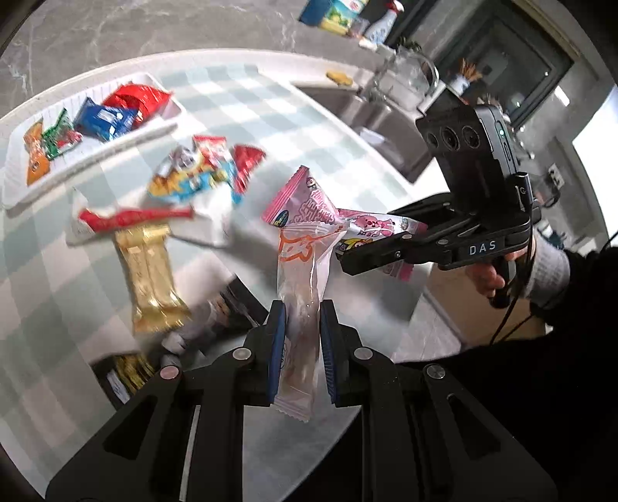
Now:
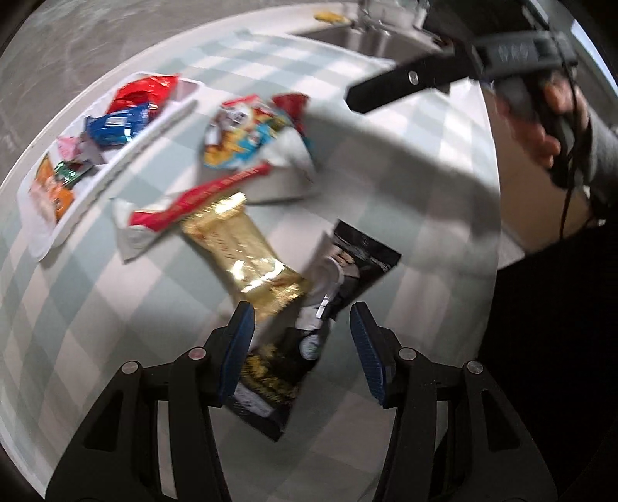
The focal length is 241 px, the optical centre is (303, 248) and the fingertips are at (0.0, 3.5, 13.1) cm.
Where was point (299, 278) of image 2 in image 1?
[187, 311]
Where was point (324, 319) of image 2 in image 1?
[187, 349]
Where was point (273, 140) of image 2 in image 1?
[209, 189]
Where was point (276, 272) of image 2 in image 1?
[170, 300]
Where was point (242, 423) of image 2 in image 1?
[112, 406]
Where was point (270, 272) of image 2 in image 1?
[166, 298]
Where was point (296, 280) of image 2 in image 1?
[183, 312]
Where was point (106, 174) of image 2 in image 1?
[81, 161]
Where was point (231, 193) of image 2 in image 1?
[159, 223]
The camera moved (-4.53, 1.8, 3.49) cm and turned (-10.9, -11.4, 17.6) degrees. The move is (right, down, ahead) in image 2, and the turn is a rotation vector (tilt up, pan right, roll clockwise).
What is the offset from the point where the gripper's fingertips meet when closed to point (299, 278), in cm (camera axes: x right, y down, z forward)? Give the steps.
Match in image 1: (187, 311)
Lens distortion: too large to triangulate
Estimated depth ~ 17.1 cm
Right of the camera = (x - centre x) * depth / focal length = (299 - 303) * 17.1 / 241 = -0.3 cm
Down from the camera = (y - centre y) * depth / focal length = (278 - 248) * 17.1 / 241 = 2.1 cm
From the fingertips = (right, down, depth) - fingertips = (-0.3, 2.1, 17.1) - (0.0, 3.5, 13.1) = (-0.3, -1.4, 4.0) cm
Would closing now pinch that exact spot? no
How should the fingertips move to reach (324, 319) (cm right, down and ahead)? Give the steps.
Match in image 1: (187, 349)
Lens distortion: too large to triangulate
Estimated depth ~ 14.0 cm
Right of the camera = (x - centre x) * depth / focal length = (324 - 303) * 14.0 / 241 = 1.2 cm
Down from the camera = (y - centre y) * depth / focal length = (319 - 248) * 14.0 / 241 = 4.1 cm
From the fingertips = (right, down, depth) - fingertips = (1.2, 4.1, 14.0) - (0.0, 3.5, 13.1) = (1.2, 0.6, 0.9) cm
Would closing now pinch that exact spot? maybe
